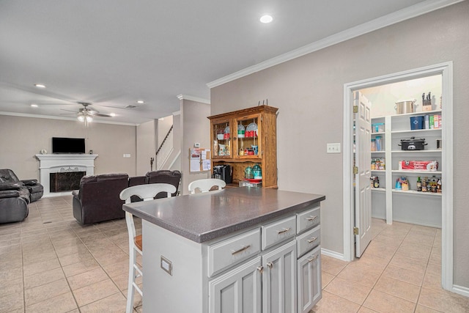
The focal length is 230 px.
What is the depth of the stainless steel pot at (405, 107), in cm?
406.2
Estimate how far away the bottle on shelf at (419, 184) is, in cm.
404.7
